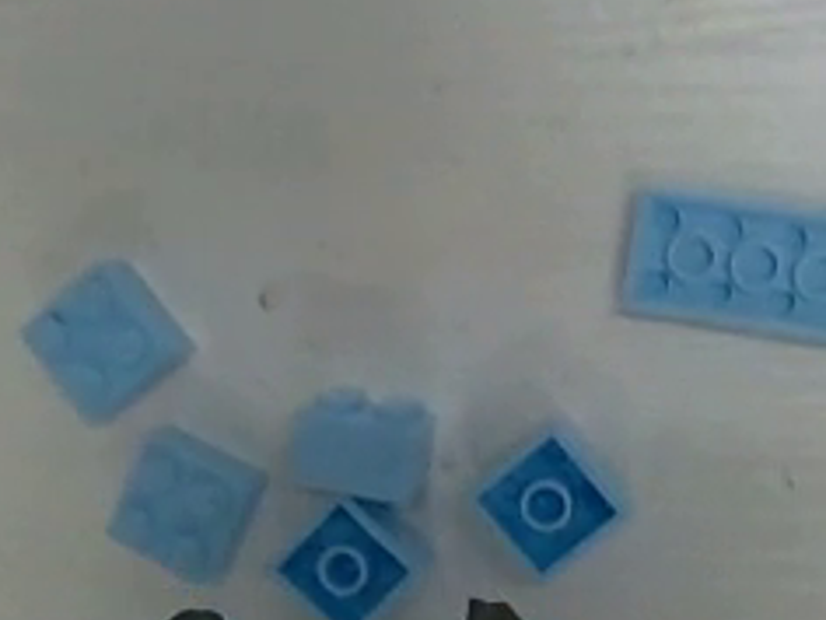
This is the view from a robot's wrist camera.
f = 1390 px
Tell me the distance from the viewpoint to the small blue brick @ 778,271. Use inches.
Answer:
About 6.8 in from the camera.
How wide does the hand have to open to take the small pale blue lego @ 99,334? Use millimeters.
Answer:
About 18 mm, judging by the image.
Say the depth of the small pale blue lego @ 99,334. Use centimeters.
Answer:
18.8 cm, roughly.
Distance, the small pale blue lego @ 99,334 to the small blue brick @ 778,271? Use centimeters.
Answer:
Close to 8.9 cm.
